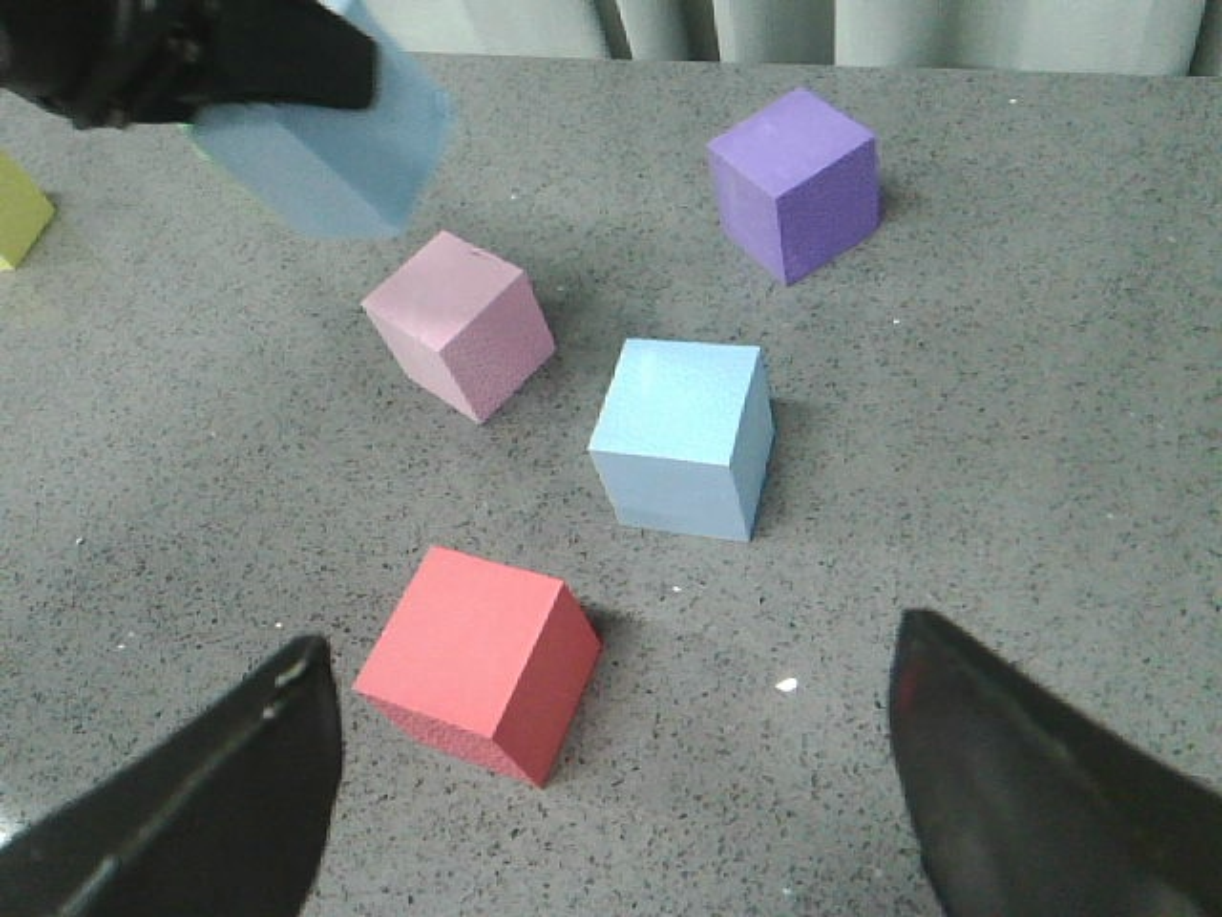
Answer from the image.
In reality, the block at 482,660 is 8.2 centimeters wide.
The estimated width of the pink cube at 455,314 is 8.3 centimeters.
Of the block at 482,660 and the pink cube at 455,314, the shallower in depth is the block.
